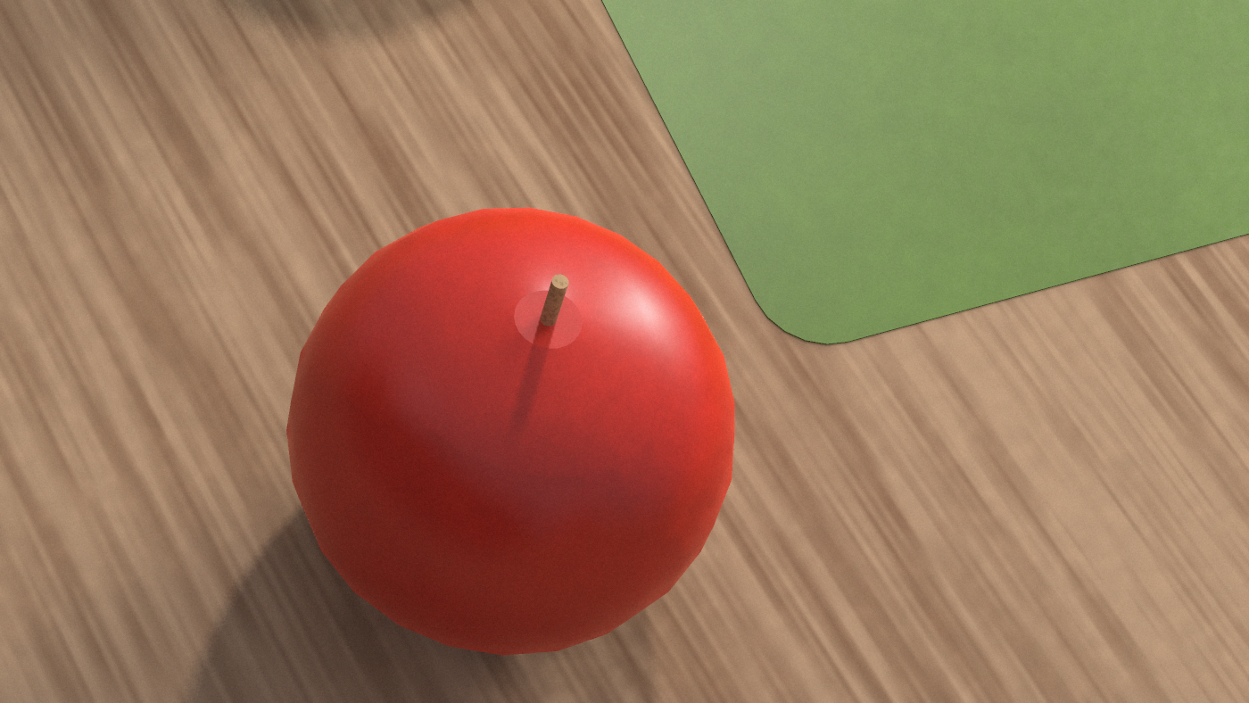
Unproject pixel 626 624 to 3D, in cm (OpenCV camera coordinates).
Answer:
(0.0, 4.7, 38.6)

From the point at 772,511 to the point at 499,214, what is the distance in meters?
0.084

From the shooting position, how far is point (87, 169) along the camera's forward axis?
1.357 feet

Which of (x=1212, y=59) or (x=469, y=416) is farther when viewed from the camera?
(x=1212, y=59)

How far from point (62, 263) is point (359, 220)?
5.5 cm

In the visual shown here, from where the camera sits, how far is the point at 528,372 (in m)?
0.332

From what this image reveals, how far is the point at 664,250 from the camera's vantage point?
1.413ft

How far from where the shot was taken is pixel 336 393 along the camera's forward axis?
339 mm

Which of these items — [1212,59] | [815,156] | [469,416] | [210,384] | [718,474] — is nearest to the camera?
[469,416]

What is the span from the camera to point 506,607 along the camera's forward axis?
13.34 inches

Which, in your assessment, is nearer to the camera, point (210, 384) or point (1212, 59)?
point (210, 384)

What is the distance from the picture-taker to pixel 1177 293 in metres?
0.451

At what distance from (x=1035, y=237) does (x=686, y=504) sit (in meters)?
0.137

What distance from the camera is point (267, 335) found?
0.403 meters

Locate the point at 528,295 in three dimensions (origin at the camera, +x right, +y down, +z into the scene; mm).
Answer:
(-14, -8, 338)

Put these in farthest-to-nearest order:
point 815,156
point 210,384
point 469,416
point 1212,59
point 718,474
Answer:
point 1212,59 > point 815,156 > point 210,384 > point 718,474 > point 469,416

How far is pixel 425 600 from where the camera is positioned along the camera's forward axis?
0.341 m

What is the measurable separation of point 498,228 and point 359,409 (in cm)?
3.7

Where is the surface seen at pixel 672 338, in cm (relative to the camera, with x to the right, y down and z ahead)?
(0.7, -0.2, 34.5)

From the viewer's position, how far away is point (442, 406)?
330 millimetres

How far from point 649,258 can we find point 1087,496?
11.1cm

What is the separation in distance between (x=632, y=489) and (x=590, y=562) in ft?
0.042
